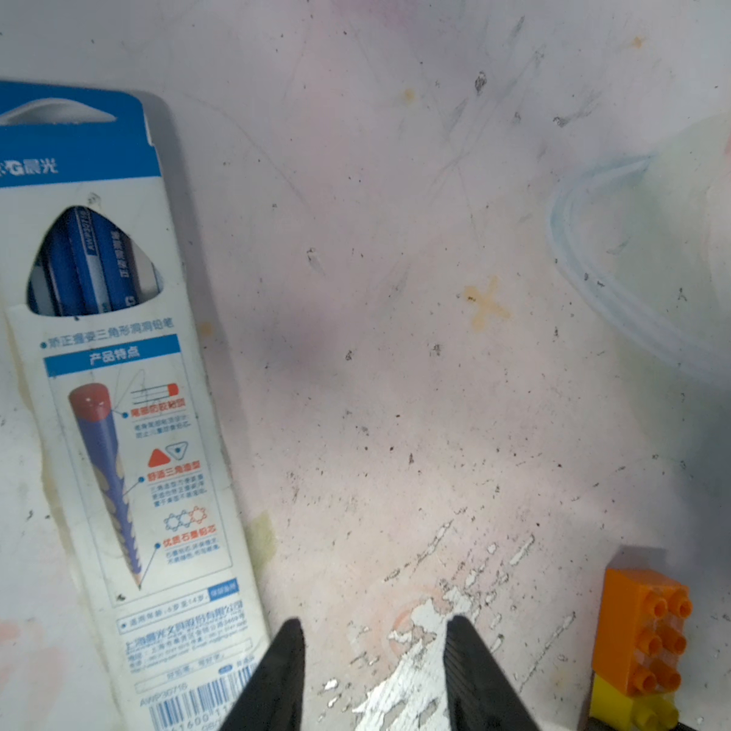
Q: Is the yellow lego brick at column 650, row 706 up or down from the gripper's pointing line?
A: Down
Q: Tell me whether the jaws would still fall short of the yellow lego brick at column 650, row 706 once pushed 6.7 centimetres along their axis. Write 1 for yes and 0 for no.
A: 0
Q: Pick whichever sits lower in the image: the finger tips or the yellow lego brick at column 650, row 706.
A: The yellow lego brick at column 650, row 706
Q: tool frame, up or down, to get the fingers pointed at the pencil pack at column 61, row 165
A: Up
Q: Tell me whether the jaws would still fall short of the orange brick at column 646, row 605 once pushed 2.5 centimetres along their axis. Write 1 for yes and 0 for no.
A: 1
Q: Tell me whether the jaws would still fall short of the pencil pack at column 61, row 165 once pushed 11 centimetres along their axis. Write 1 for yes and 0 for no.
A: 0
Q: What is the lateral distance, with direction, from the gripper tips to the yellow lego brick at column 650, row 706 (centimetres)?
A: Right by 12.8 centimetres
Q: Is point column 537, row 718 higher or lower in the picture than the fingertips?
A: Lower
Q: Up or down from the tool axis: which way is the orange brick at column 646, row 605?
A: Down
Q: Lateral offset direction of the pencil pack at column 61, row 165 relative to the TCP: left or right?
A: Left
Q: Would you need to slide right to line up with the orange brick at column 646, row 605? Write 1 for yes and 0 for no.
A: 1
